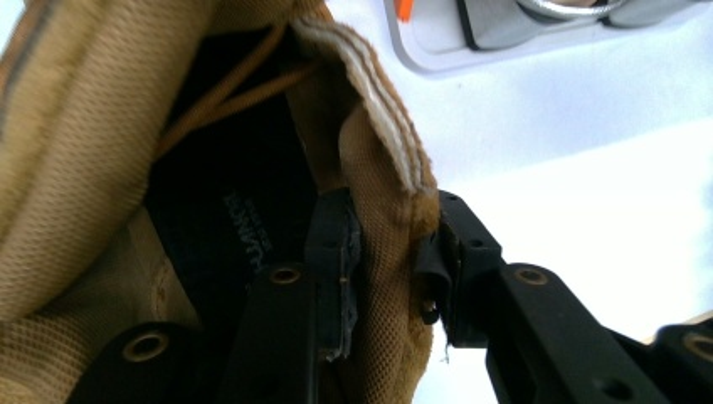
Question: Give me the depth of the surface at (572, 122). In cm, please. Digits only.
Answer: 25.6

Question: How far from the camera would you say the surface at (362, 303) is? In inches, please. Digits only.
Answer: 3.5

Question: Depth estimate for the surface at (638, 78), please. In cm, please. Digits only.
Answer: 26.5

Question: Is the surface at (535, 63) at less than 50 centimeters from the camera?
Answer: yes

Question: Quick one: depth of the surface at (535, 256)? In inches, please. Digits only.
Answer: 10.4

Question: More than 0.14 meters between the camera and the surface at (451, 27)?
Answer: yes

